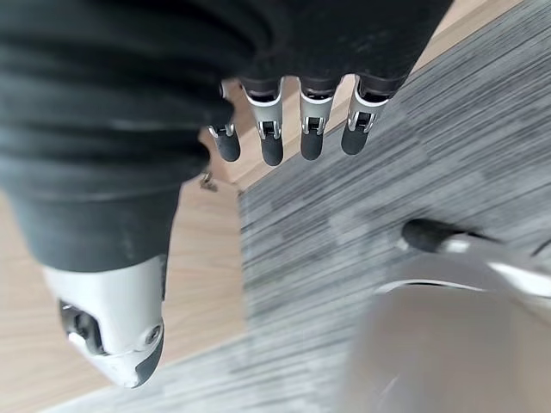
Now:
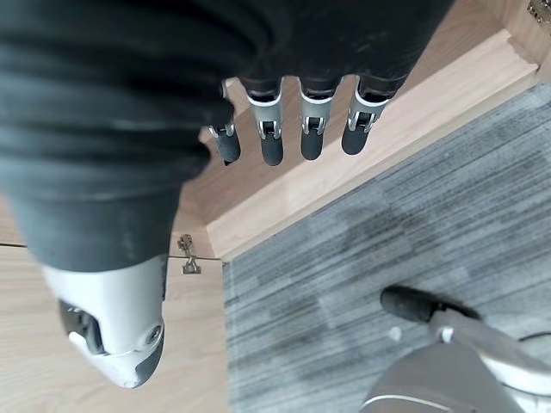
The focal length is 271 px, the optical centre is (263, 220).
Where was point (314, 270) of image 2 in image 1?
[326, 190]
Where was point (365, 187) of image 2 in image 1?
hidden
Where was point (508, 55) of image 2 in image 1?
out of view
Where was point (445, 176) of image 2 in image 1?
[466, 79]
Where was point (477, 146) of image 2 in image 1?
[500, 45]
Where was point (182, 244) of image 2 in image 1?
hidden
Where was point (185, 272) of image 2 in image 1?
[202, 187]
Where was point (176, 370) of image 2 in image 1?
[193, 272]
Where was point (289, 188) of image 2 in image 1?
hidden
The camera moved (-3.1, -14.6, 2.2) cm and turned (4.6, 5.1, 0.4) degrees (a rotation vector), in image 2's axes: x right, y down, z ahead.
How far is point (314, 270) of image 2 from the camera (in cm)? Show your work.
Match in image 1: (326, 190)
Lens distortion: small
Without the rotation = (326, 190) rotated by (-4.6, -5.1, -0.4) degrees = (301, 212)
Disparity in y = 212 - 270 = -58 px
Pixels from centre = 212 - 220 = -8 px
Depth = (focal length · move down - pixels from centre · move ahead) / disparity = (271 · (-14.6) - (-8) · 2.2) / (-58) = (-3956.6 - (-17.6)) / (-58) = -3939 / (-58) = 67.9 cm
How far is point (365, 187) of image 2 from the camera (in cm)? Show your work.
Match in image 1: hidden, so can't triangulate
Estimated depth ≈ 64.8 cm
